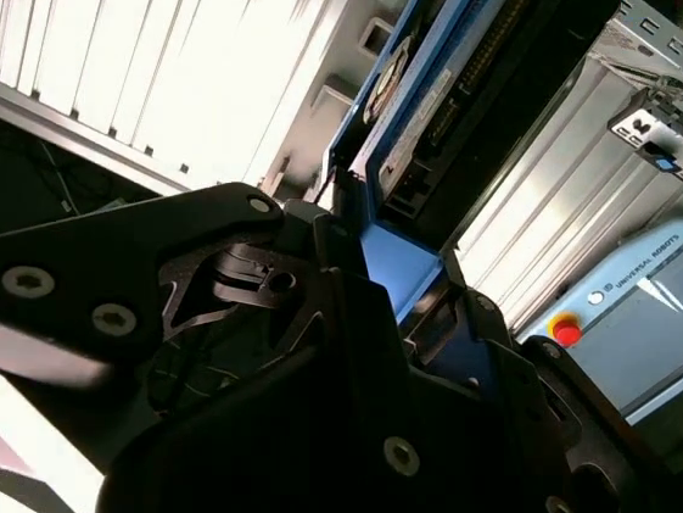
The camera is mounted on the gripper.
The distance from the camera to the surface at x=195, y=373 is 166.1 centimetres.
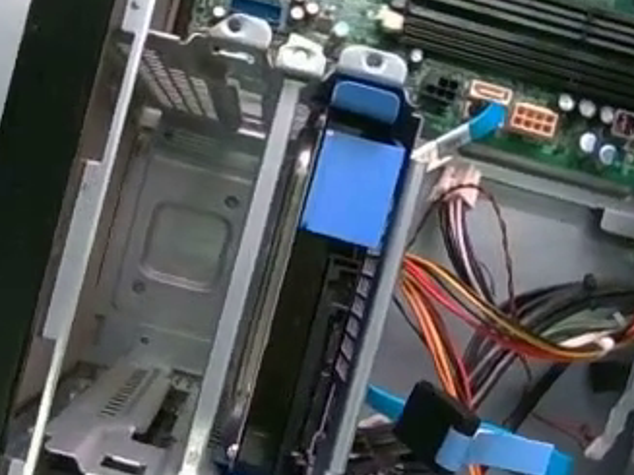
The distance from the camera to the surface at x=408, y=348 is 34.8 centimetres.
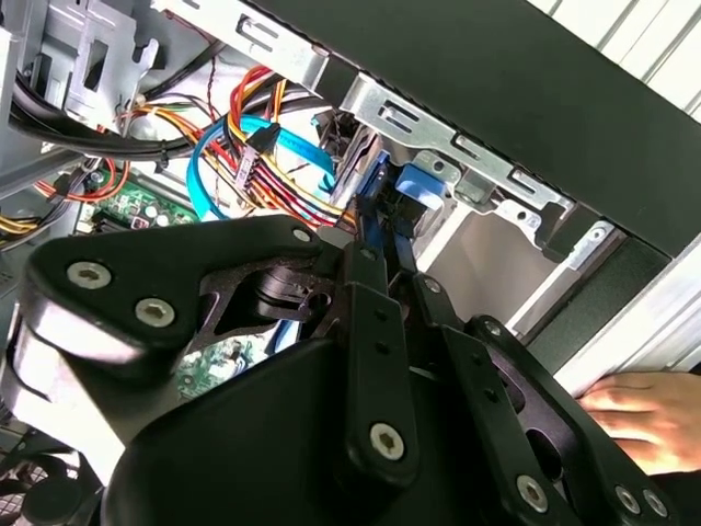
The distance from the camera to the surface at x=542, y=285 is 15.7 centimetres.
